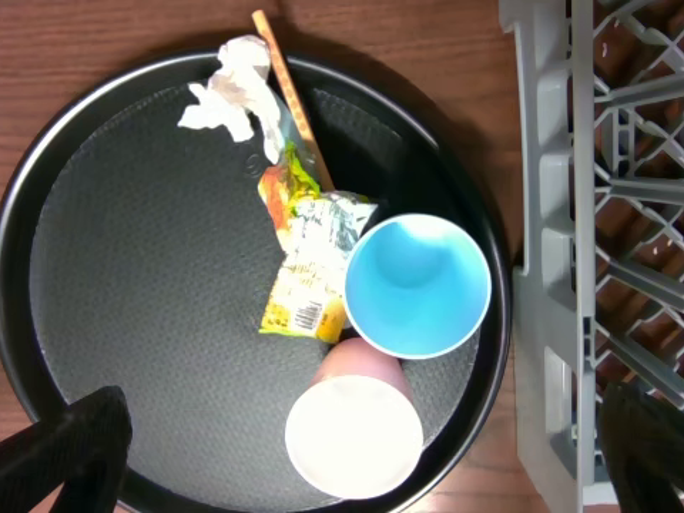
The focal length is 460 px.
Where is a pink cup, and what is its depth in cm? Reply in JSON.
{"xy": [354, 425], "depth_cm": 25.7}
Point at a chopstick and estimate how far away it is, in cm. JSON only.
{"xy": [268, 29], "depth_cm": 26.9}
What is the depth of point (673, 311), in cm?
30.3
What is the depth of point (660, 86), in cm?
22.9
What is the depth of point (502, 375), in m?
0.316
